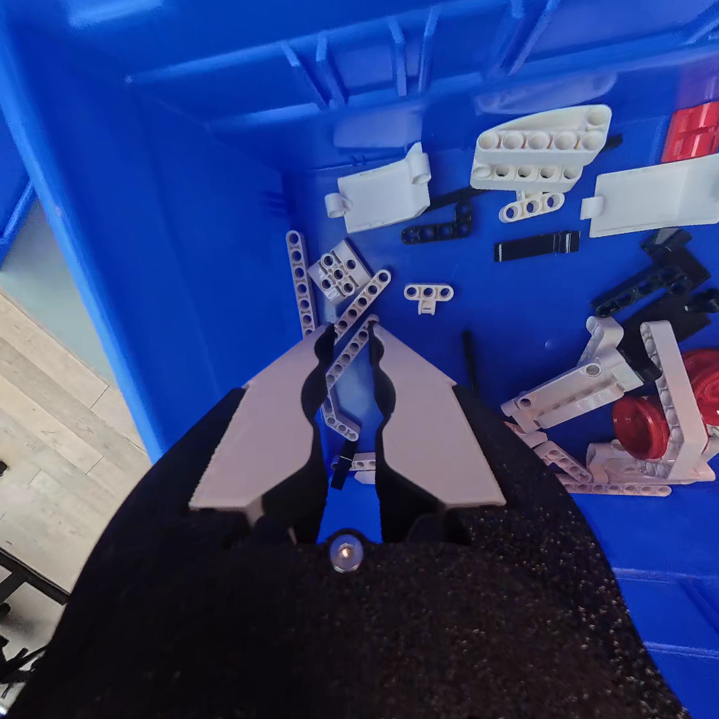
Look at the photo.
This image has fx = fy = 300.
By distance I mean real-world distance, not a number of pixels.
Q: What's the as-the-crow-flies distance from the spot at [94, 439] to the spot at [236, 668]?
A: around 1.594 m
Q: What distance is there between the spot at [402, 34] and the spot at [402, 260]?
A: around 0.087 m
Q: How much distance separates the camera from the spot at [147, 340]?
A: around 0.082 m
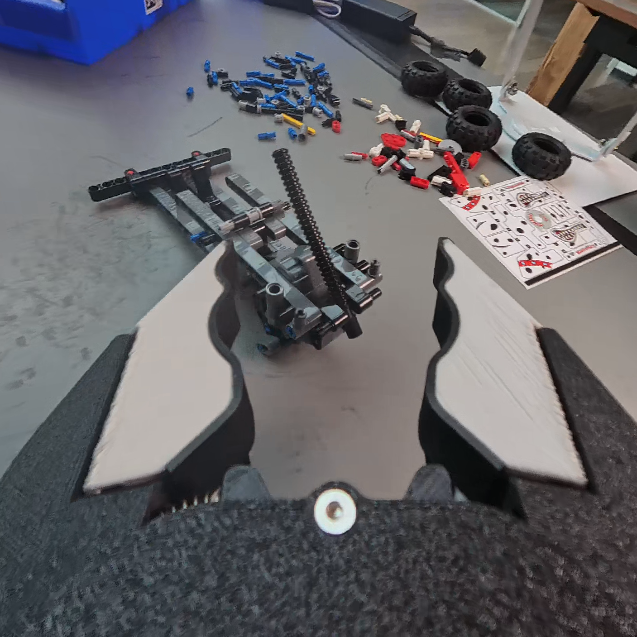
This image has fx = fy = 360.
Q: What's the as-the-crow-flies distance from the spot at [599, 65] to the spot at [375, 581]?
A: around 4.107 m
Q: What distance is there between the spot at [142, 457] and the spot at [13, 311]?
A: around 0.184 m
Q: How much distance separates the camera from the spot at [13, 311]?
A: around 0.198 m
